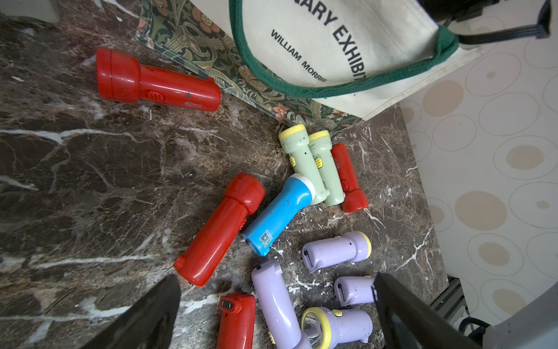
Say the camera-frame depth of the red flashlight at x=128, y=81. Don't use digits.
nineteen centimetres
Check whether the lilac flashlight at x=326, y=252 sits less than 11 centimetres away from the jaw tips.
no
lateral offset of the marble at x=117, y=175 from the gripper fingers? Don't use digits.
sixteen centimetres left
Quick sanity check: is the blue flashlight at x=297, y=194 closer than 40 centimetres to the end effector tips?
yes
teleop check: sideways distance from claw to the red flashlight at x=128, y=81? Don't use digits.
fifteen centimetres left
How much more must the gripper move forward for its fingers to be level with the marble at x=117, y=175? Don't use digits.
twelve centimetres
